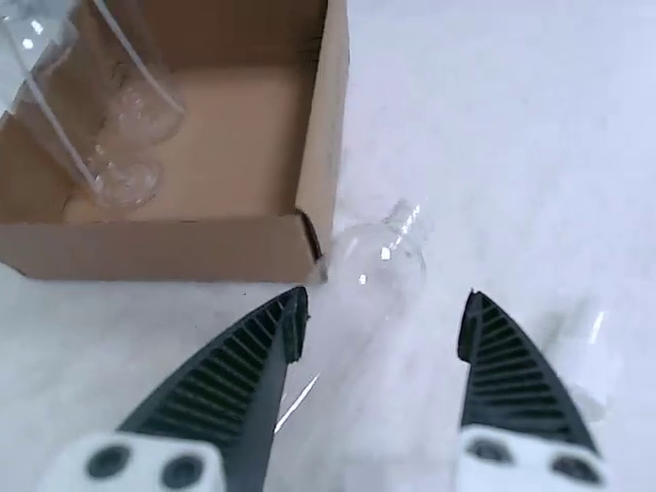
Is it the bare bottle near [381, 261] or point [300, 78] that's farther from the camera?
Looks like point [300, 78].
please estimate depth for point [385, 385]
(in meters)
Looks like 0.190 m.
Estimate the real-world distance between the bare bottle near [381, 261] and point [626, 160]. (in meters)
About 0.134 m.
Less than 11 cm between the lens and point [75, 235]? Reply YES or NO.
NO
